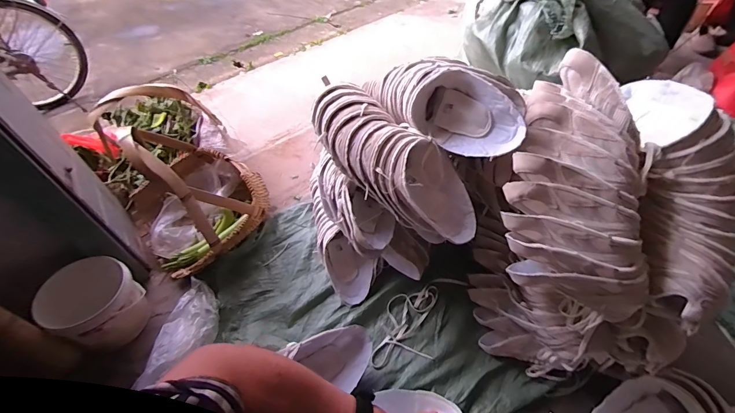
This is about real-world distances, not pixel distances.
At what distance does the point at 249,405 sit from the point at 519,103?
26.71 inches

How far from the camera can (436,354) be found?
0.898 metres

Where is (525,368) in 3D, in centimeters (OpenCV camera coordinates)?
(39.9, 41.0, 87.7)

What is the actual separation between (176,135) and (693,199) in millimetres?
1463

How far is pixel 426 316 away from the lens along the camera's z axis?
0.977 metres

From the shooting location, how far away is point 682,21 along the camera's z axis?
1.446 meters

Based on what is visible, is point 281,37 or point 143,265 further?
point 281,37

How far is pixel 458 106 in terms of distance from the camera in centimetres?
74.2

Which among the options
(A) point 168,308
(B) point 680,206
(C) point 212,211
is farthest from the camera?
(C) point 212,211

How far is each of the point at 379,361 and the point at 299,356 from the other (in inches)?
8.65

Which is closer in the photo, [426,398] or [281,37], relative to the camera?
[426,398]

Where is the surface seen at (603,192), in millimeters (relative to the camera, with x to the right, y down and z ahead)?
(400, -23, 589)

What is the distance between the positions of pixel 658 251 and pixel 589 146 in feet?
0.767

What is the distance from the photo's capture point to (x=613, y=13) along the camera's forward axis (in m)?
1.040

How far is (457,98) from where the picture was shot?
738 mm

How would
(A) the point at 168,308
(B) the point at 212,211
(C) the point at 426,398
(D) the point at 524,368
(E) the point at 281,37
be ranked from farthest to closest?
(E) the point at 281,37
(B) the point at 212,211
(A) the point at 168,308
(D) the point at 524,368
(C) the point at 426,398

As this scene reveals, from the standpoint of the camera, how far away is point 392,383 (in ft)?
2.778

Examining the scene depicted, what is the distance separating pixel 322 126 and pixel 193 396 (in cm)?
62.6

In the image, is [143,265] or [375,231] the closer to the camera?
[375,231]

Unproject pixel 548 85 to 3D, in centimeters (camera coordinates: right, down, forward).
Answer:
(35.1, -23.4, 67.3)

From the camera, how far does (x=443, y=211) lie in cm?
73.7

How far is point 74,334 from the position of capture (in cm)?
79.1

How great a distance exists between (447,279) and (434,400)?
334mm
